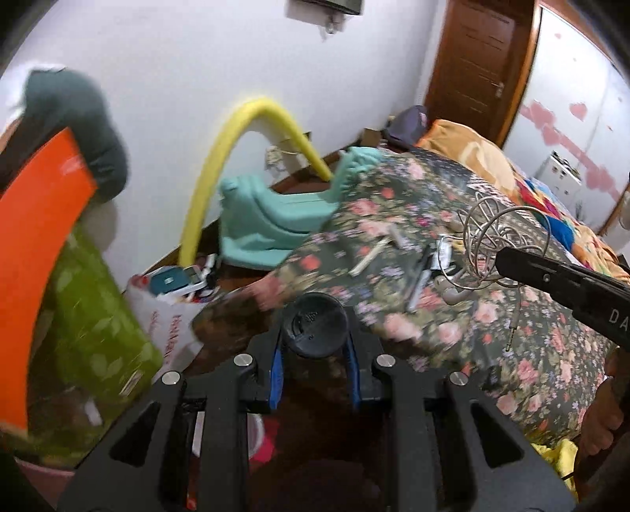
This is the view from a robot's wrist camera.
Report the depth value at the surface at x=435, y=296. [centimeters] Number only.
31.3
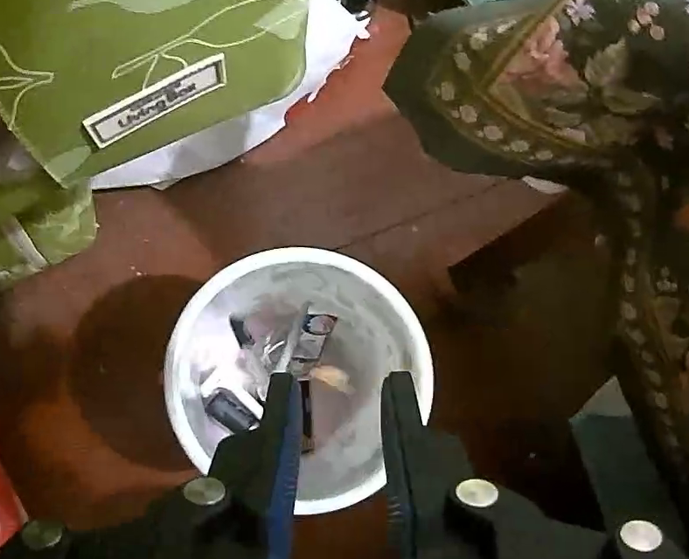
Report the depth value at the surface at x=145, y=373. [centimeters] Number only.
52.0
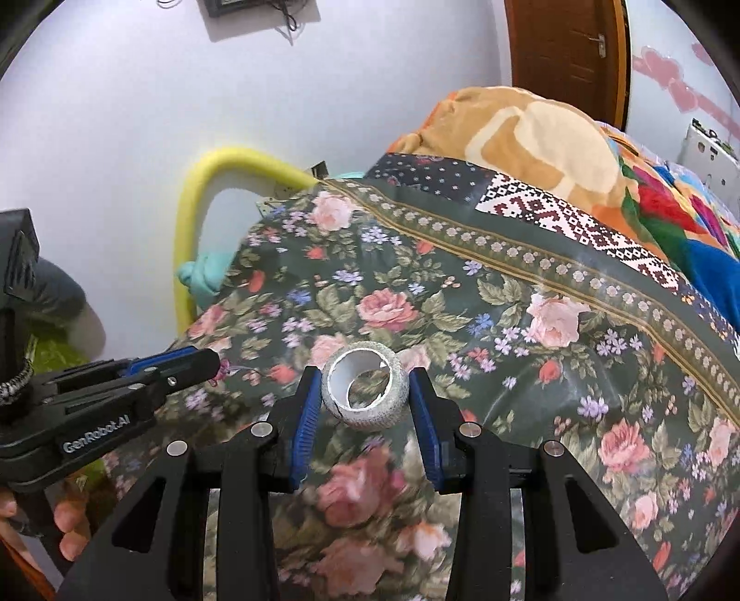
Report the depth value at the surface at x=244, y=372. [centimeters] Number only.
23.3
